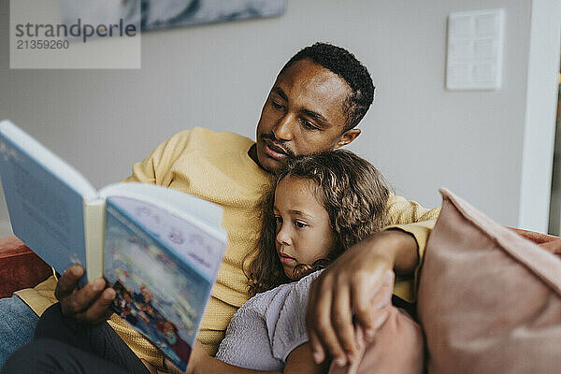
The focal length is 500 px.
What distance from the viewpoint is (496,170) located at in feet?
5.33

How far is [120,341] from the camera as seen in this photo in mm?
960

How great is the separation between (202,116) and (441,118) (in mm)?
1155

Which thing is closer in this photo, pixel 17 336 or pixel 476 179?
pixel 17 336

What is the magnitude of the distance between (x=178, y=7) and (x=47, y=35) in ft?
4.00

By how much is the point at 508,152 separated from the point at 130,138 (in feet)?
6.38

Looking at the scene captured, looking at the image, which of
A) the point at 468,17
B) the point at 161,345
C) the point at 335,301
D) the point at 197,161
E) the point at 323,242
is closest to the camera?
the point at 335,301

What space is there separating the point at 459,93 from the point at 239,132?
986mm

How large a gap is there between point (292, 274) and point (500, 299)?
1.64 feet

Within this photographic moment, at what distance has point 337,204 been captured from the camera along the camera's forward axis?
104 centimetres

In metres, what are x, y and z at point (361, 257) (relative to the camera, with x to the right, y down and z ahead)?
(0.11, 0.10, 0.69)

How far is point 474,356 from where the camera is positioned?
62cm

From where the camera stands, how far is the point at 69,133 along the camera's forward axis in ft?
10.2

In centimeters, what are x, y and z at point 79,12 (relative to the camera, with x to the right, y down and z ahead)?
(-115, -99, 286)

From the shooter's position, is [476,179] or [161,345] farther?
[476,179]

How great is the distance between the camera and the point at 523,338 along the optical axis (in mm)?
577

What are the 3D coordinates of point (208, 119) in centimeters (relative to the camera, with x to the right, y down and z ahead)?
(-34, -32, 237)

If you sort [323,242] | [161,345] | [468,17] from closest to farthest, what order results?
[161,345] < [323,242] < [468,17]

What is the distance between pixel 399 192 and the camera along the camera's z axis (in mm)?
1820

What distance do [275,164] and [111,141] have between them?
74.2 inches

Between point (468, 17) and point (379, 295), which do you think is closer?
point (379, 295)

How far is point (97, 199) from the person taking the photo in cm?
69

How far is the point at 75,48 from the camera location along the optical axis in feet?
9.68
